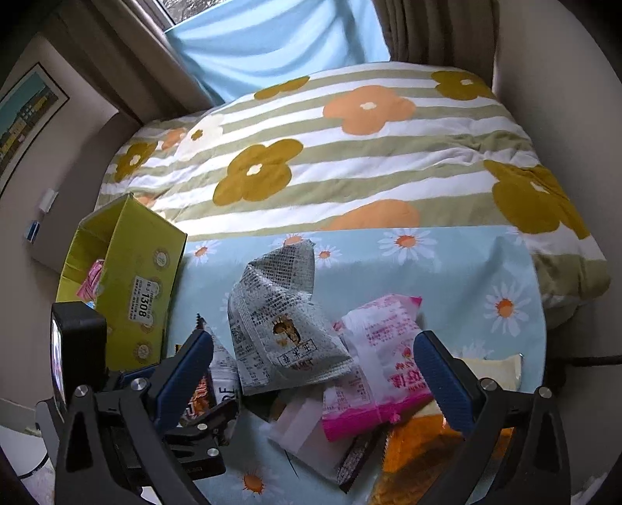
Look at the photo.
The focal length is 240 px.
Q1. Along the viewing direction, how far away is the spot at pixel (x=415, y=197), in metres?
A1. 0.401 m

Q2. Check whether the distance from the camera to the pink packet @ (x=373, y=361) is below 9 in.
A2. yes

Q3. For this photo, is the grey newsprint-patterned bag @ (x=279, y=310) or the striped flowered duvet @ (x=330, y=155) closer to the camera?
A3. the grey newsprint-patterned bag

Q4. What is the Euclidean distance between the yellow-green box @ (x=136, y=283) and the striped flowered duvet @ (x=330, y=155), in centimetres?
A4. 53.0 cm

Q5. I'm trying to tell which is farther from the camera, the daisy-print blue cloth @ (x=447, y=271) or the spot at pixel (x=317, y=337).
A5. the daisy-print blue cloth @ (x=447, y=271)

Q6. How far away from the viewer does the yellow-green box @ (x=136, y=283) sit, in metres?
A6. 0.233 m

